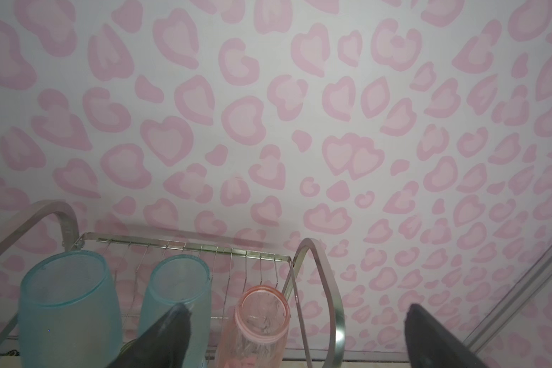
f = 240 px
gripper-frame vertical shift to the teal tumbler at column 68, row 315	Down 98 millimeters
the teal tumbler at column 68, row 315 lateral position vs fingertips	Left 190 millimeters
